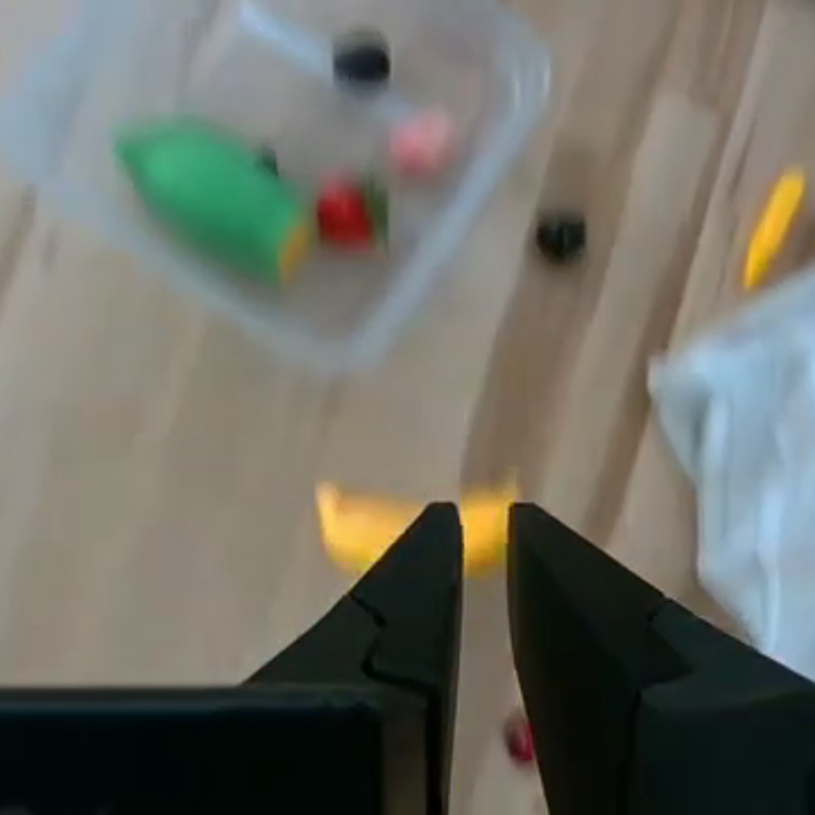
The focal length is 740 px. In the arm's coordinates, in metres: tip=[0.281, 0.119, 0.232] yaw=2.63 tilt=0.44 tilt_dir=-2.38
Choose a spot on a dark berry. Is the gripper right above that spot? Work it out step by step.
Dark berry: at (361, 53)
Where the gripper would land: (382, 488)
Error right in the picture ≈ -0.012 m
Error up in the picture ≈ 0.205 m
Picture right, in the arm's axes = (cos(yaw), sin(yaw)) = (cos(2.63), sin(2.63)) = (-0.872, 0.490)
Picture up, in the arm's axes = (-sin(yaw), cos(yaw)) = (-0.490, -0.872)
Move = error right * picture right + error up * picture up = -0.012 * (-0.872, 0.490) + 0.205 * (-0.490, -0.872) = (-0.090, -0.185) m
Target = tip + move = (0.281, 0.119) + (-0.090, -0.185) = (0.191, -0.066) m
Distance to move = sqrt((-0.090)^2 + (-0.185)^2) = 0.206 m
Lined up (within 0.02 m)? 0.206 >= 0.02, so no
